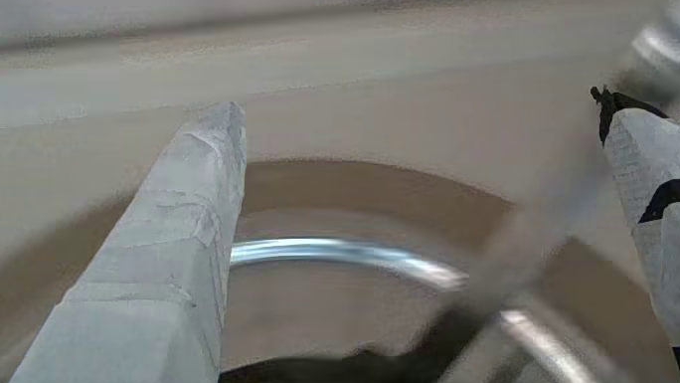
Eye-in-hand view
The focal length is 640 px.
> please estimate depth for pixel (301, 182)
10.5 in
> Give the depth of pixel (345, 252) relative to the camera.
9.9 in
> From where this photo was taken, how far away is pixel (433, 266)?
9.8 in
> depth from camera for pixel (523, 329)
9.2 in
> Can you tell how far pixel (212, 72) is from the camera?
11.6 in
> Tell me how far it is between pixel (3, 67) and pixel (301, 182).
5.4 in
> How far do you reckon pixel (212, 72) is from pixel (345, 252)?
4.3 in
